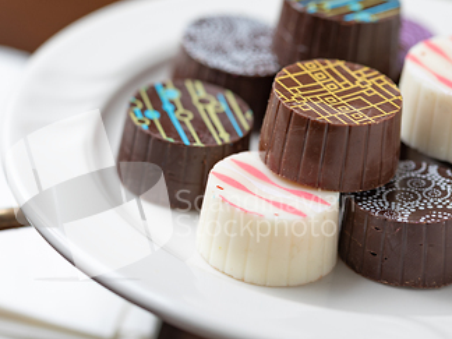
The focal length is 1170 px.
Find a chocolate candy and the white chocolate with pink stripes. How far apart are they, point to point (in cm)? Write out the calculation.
Chocolate candy: pixel (332, 126), depth: about 24.4 cm
White chocolate with pink stripes: pixel (267, 225), depth: about 23.9 cm
Difference across the image: about 2.5 cm
Depth difference = 24.4 - 23.9 = 0.5 cm
Straight-line distance = sqrt(difference across the image^2 + depth difference^2) = sqrt(2.5^2 + 0.5^2) = 2.5 cm
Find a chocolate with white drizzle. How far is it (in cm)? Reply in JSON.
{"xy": [412, 228], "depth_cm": 24.6}
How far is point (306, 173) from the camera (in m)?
0.247
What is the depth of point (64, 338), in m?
0.298
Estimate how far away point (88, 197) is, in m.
0.256
